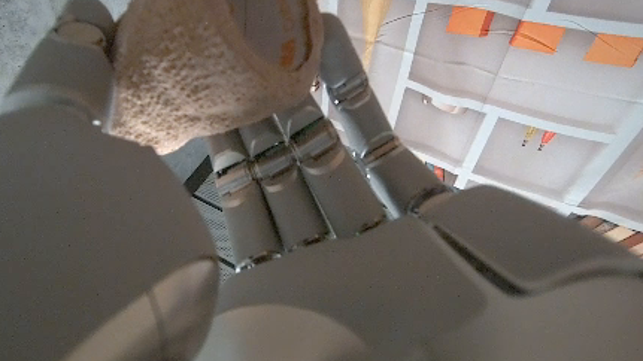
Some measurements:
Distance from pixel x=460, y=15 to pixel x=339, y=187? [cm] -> 57.9
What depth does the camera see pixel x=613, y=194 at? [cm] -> 68.9
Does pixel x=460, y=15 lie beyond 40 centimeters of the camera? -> Yes
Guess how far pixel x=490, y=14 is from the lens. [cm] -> 57.1
